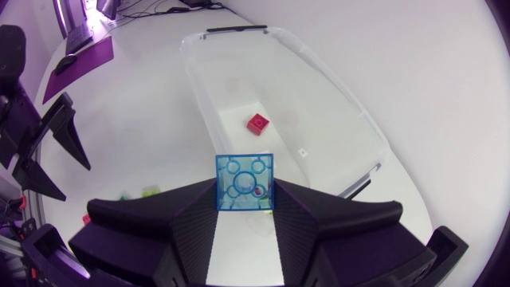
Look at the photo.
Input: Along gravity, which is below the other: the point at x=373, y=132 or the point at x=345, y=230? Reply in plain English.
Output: The point at x=373, y=132 is lower.
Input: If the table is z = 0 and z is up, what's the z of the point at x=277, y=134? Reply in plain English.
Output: It's 0 millimeters up.
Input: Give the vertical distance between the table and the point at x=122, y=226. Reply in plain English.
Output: Its height is 257 millimeters.
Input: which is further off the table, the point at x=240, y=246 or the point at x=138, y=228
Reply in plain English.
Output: The point at x=138, y=228 is higher.
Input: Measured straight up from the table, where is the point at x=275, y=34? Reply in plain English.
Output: Its height is 169 millimeters.
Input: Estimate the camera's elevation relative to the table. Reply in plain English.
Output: It's 306 millimeters up.
